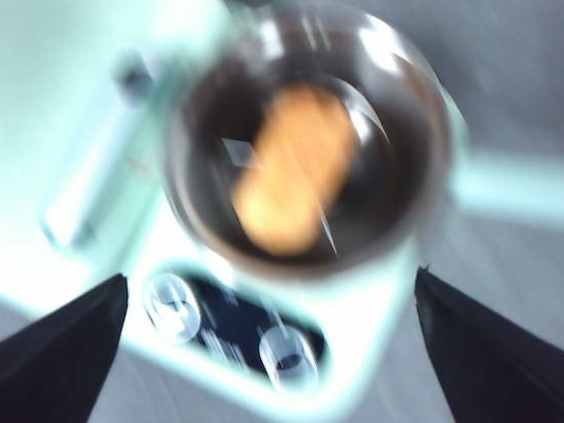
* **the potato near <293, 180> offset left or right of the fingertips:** right by 0.4 inches
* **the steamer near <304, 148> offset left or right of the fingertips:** right by 0.7 inches
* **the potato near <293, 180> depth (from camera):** 9.6 inches
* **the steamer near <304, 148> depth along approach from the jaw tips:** 5.1 inches
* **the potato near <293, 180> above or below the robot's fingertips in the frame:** above
